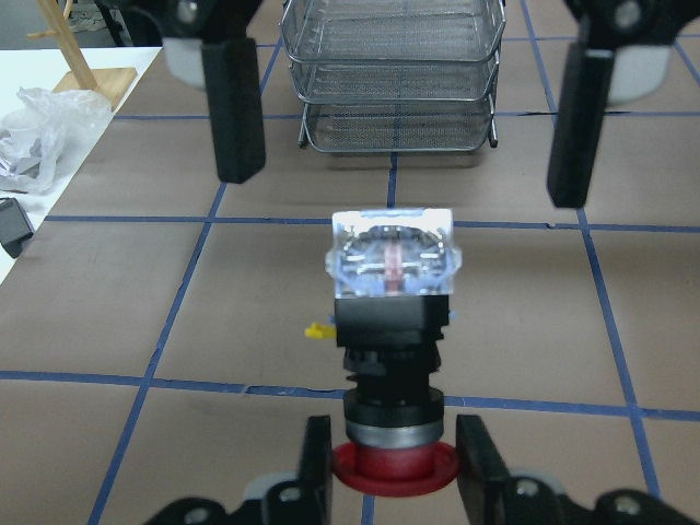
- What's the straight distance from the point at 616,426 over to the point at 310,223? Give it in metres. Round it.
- 0.41 meters
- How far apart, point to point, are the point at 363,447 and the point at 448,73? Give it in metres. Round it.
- 0.65 meters
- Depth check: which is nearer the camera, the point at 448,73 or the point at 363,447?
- the point at 363,447
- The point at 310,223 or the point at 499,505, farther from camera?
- the point at 310,223
